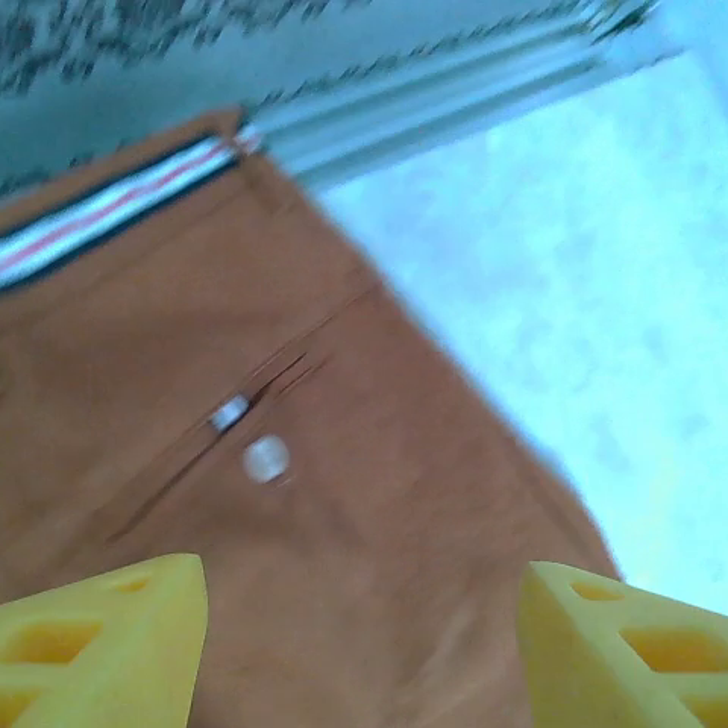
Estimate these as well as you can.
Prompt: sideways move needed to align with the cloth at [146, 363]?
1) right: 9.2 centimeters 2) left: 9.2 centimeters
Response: 2

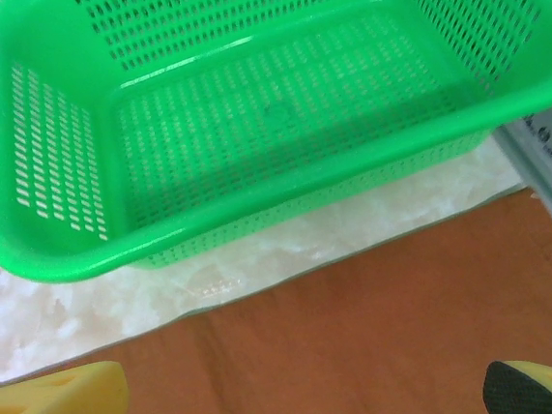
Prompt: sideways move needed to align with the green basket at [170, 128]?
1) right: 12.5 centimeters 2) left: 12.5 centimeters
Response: 2

